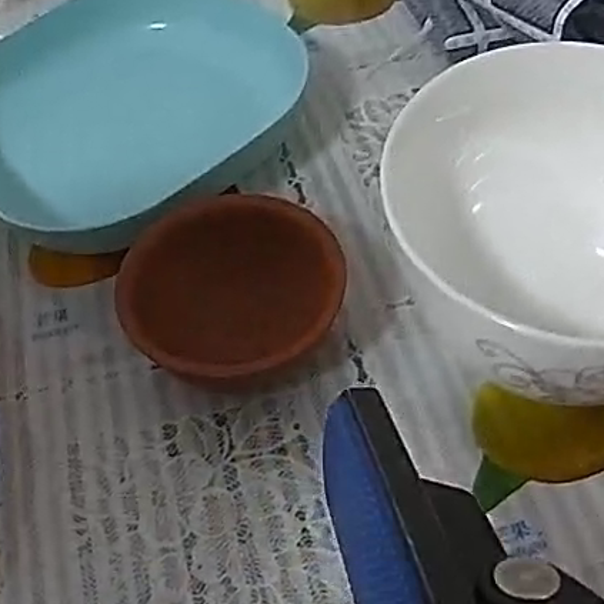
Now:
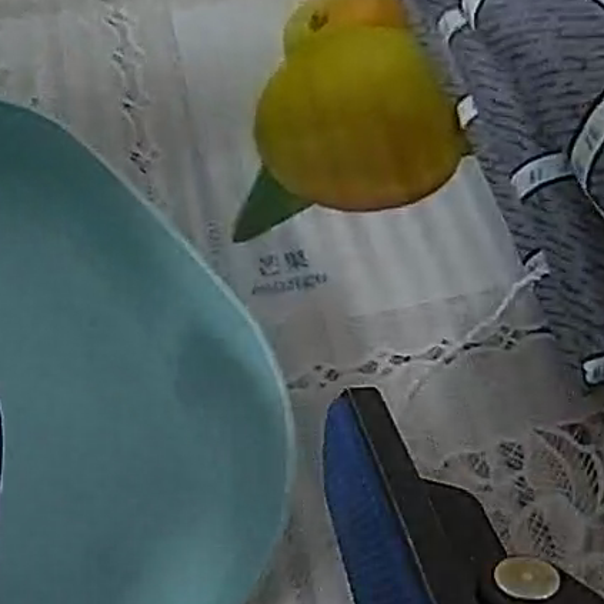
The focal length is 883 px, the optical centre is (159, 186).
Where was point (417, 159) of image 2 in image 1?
[370, 2]
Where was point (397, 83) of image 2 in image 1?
out of view
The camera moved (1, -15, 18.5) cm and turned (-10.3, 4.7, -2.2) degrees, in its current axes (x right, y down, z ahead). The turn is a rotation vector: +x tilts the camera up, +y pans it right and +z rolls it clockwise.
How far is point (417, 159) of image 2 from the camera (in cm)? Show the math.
Same point in image 1: (370, 2)
Lens distortion: too large to triangulate
Depth by eye ≈ 20.5 cm
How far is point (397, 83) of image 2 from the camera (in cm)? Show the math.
Same point in image 1: out of view, so can't triangulate
Depth by eye ≈ 21.4 cm
